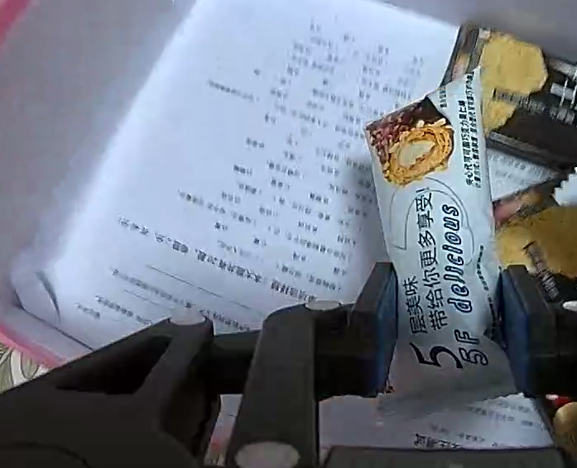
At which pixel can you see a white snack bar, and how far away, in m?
(433, 204), 0.150 m

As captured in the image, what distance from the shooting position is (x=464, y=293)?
142mm

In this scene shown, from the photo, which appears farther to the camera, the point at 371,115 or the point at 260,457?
the point at 371,115

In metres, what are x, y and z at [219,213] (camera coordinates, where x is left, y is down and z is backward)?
(0.029, -0.008, -0.258)

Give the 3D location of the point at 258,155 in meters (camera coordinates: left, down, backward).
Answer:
(0.013, -0.033, -0.265)

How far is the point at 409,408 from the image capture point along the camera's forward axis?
0.486 ft

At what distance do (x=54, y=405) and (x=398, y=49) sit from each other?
241 mm

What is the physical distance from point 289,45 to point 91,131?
0.10 meters

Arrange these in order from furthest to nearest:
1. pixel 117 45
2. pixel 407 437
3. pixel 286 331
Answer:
pixel 117 45 → pixel 407 437 → pixel 286 331

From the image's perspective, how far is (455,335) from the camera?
0.465 feet

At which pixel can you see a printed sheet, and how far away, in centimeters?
[238, 155], 26.5 centimeters

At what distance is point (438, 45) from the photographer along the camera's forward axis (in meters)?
0.27

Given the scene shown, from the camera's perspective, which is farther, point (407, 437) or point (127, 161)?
point (127, 161)

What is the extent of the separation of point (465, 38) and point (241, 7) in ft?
0.36

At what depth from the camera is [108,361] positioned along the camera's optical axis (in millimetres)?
94

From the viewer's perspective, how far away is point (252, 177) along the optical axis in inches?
10.32

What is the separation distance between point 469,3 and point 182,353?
0.729ft

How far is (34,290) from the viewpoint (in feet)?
0.81

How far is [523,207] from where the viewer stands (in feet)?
0.78
